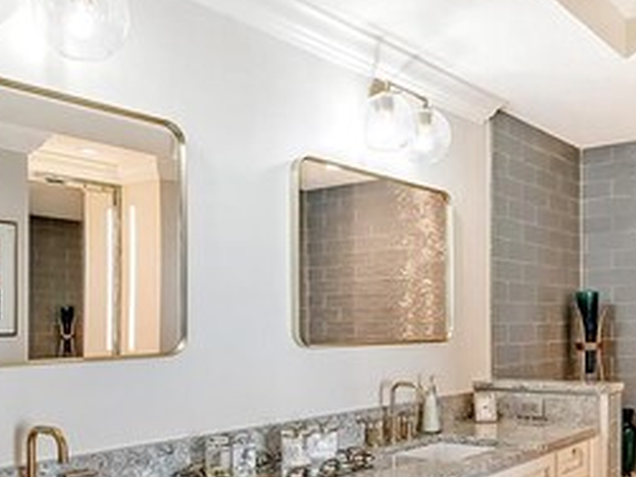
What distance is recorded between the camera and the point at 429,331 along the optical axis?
3.08m

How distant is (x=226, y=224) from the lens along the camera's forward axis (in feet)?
7.42

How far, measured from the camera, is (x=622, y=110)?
350cm

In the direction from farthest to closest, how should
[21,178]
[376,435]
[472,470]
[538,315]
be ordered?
[538,315] → [376,435] → [472,470] → [21,178]

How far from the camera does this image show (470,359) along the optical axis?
10.8 ft

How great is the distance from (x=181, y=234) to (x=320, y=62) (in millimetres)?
894

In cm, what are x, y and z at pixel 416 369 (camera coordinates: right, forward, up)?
(41, 298, -55)

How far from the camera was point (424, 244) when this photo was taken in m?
3.11

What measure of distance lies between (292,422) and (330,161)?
92 centimetres

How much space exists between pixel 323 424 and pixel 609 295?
2.33 m

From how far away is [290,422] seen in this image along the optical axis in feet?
7.85

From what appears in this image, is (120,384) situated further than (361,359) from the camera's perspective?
No

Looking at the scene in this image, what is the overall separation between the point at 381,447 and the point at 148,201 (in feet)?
4.07

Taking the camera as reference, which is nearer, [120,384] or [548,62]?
[120,384]

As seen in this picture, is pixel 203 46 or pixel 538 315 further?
pixel 538 315

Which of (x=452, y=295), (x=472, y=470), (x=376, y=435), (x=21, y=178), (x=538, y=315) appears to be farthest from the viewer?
(x=538, y=315)

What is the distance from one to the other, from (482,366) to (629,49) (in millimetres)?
1475

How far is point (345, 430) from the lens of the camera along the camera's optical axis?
2598 mm

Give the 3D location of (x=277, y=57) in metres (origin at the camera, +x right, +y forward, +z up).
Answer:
(-0.12, 2.49, 0.57)

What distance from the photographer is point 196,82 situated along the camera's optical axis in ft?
7.28

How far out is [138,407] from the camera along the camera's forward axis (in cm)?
197

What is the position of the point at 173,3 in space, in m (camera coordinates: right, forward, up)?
(-0.39, 2.18, 0.64)

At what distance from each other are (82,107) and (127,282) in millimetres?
454
